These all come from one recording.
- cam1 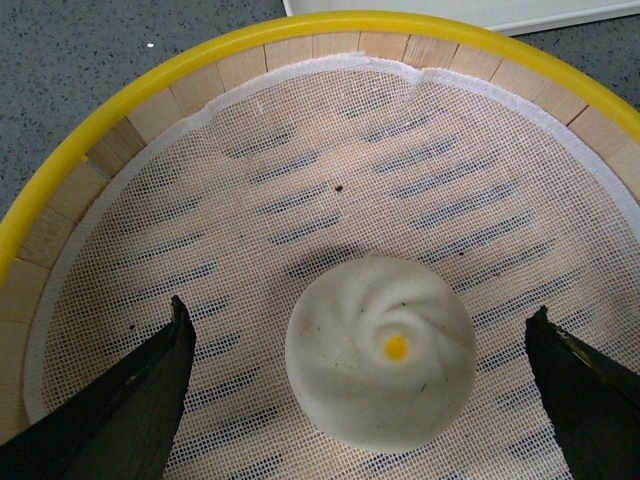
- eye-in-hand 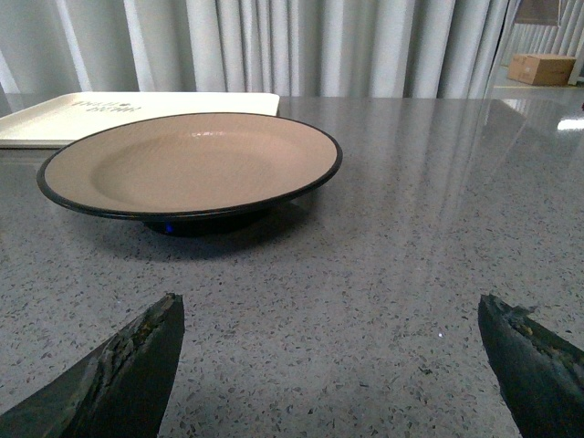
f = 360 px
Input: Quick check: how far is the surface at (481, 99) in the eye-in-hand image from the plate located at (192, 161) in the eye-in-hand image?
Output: Around 59.4 cm, point to point.
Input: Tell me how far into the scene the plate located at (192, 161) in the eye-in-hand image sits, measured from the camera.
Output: Somewhere near 34.2 cm.
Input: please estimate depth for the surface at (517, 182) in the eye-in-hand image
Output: Looks like 35.3 cm.
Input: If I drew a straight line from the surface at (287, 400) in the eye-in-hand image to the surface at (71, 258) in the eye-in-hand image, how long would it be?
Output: 18.1 cm or so.
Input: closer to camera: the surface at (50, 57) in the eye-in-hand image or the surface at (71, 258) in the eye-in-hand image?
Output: The surface at (71, 258) in the eye-in-hand image is closer to the camera.
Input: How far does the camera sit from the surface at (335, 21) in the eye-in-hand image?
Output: About 64.1 cm from the camera.
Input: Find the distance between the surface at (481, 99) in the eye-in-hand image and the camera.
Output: Estimated at 68.3 cm.
